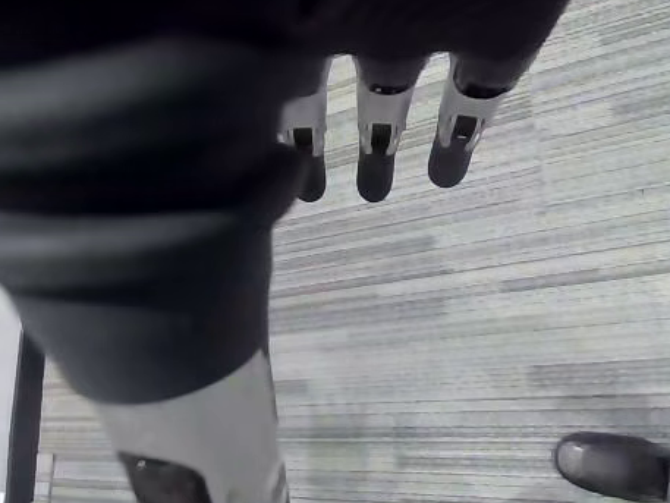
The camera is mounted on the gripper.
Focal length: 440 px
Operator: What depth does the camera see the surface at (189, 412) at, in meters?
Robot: Approximately 0.06 meters.
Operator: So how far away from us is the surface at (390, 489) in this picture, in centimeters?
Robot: The camera is 61 centimeters from the surface at (390, 489).
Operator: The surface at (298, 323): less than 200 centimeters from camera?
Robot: Yep
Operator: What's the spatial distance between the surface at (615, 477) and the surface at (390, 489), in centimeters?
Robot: Close to 28 centimeters.
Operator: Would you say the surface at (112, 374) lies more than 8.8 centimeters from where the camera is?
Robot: Nope
